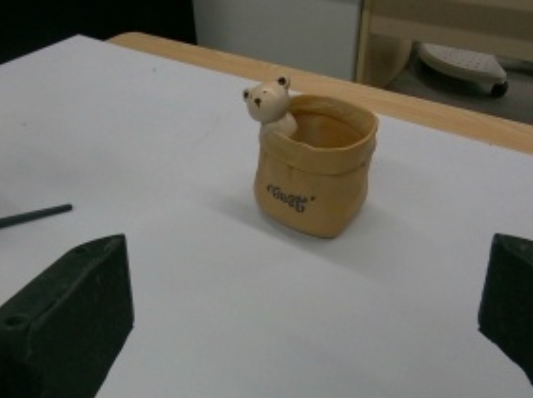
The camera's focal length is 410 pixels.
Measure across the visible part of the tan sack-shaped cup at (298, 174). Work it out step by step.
Physical size ≈ 9.5 cm
Opposite edges: (289, 225), (314, 95)
Apparent size = √((314 - 289)² + (225 - 95)²) = 132 px
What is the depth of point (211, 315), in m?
0.254
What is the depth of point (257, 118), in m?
0.260
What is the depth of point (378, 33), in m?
1.418
